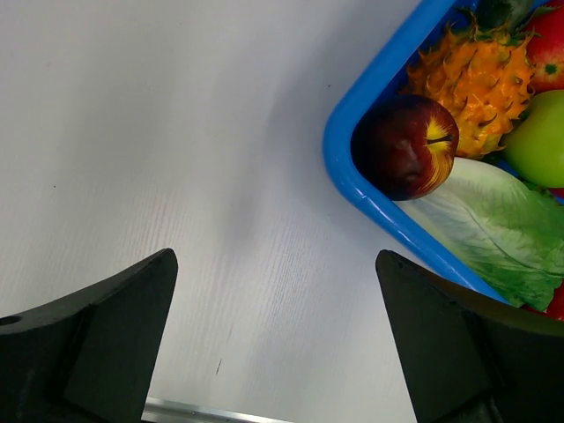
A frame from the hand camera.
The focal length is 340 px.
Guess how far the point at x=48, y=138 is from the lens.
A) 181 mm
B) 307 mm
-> B) 307 mm
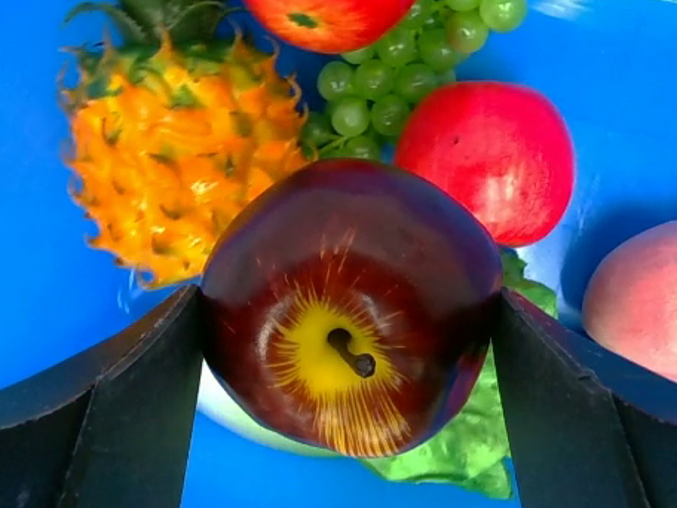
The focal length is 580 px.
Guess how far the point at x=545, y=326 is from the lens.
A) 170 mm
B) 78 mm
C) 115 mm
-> C) 115 mm
